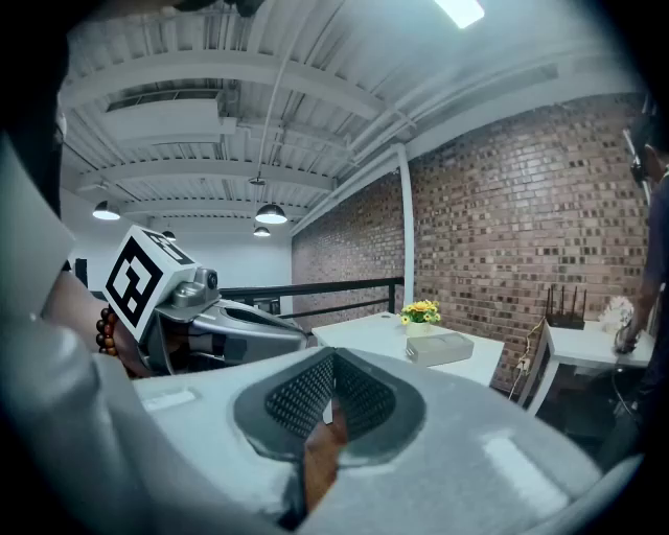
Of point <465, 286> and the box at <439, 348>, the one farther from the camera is point <465, 286>.
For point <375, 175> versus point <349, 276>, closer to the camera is point <375, 175>.
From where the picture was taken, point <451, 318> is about one hundred twenty-four centimetres away.
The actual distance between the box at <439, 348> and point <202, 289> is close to sixty-five centimetres.
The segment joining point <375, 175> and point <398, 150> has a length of fifty-eight centimetres.
